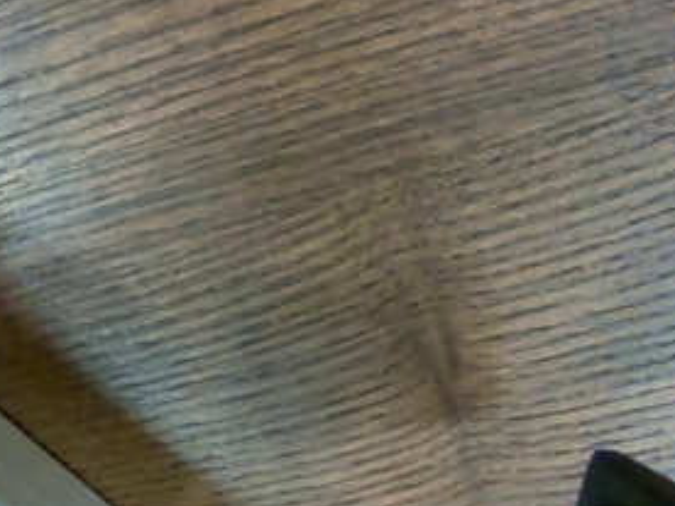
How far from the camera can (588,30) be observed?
0.102m

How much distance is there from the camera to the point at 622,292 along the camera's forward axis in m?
0.113

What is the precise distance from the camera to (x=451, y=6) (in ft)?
0.330

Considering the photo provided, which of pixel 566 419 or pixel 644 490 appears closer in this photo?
pixel 644 490

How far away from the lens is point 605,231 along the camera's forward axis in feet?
0.362

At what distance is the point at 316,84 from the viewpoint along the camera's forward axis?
0.103m

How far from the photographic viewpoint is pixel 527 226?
0.359 ft

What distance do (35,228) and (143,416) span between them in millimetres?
32

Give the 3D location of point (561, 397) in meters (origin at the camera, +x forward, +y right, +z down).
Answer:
(0.117, 0.030, 0.019)

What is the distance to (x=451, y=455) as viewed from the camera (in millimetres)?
119

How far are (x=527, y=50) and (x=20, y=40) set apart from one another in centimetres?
6.5

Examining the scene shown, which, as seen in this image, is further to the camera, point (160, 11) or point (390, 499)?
point (390, 499)

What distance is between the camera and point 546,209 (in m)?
0.109

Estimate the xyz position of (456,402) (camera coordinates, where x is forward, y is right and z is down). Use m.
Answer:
(0.117, 0.016, 0.021)

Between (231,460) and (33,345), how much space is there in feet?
0.111

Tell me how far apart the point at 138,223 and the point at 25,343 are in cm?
2.6

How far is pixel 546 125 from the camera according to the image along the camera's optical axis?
0.106 meters

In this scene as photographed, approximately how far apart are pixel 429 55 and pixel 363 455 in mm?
57

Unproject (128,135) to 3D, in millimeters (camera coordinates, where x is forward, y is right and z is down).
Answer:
(104, -28, -16)

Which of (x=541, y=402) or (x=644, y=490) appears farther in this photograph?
(x=541, y=402)
